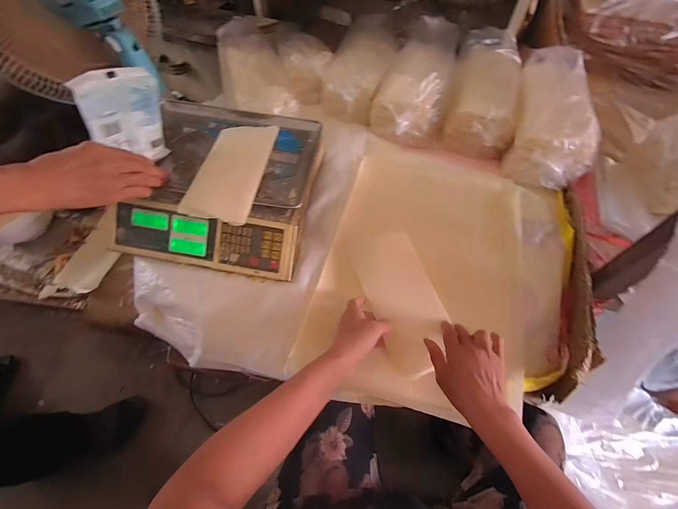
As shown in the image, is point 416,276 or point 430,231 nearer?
point 416,276

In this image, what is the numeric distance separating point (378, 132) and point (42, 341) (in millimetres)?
1202

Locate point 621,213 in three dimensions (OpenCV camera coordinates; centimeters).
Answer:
(54.3, -7.9, 59.8)

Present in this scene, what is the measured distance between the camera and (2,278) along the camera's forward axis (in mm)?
655

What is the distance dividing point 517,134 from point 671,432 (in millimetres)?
702

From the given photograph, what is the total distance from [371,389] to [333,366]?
11.6 cm

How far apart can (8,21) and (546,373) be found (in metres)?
1.150

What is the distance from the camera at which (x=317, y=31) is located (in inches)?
48.95

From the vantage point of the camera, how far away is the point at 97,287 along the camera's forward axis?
0.611m

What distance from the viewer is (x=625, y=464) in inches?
25.26

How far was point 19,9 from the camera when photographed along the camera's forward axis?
607 mm

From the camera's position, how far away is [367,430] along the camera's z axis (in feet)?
1.781

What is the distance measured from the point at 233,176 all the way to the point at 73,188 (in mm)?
210

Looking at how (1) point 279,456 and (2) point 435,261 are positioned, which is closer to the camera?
(1) point 279,456

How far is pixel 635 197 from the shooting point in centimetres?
63.7

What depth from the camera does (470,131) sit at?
25.98 inches

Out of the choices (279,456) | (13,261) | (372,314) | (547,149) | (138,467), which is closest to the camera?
(279,456)

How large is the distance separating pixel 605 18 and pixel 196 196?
3.729 ft

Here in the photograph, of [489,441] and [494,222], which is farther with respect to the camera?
[494,222]

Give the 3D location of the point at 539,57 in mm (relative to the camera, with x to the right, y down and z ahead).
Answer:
(432, -425, 671)

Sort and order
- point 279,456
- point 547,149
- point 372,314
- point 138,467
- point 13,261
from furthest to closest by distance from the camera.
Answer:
point 138,467, point 13,261, point 547,149, point 372,314, point 279,456

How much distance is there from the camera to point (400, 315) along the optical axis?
50.5cm

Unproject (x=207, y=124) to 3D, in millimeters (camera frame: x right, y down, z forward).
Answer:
(-262, -259, 619)
